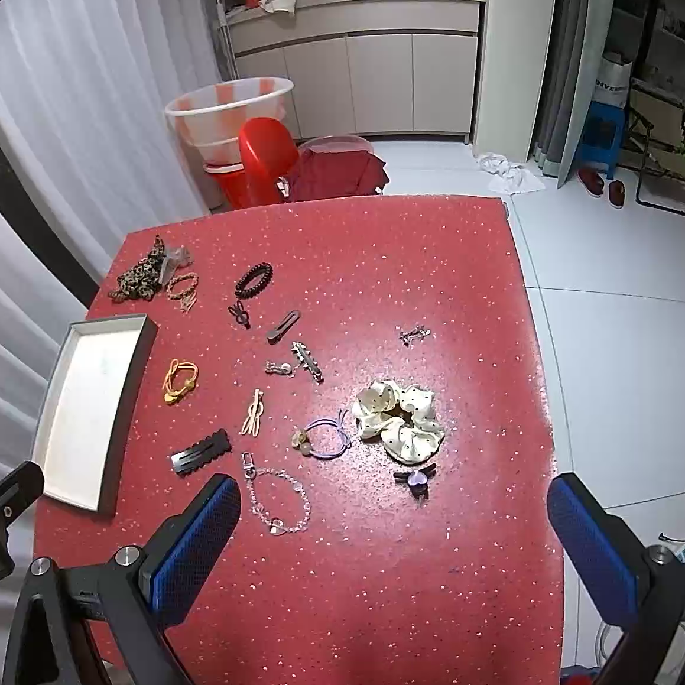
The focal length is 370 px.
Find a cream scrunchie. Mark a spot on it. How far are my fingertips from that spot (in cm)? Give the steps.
Where the fingertips would meet: pixel (395, 475), depth ≈ 12.9 cm
Cream scrunchie: pixel (413, 444), depth ≈ 36.3 cm
Ahead = object depth - fingertip depth = 36.3 - 12.9 = 23.4 cm
Right of the fingertips ≈ 2.0 cm
Down from the fingertips ≈ 3.4 cm
Total distance = √(ahead² + right² + down²) = √(23.4² + 2.0² + 3.4²) = 23.7 cm
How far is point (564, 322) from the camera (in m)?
1.09
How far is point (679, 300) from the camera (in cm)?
112.3
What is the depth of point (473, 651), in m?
0.28
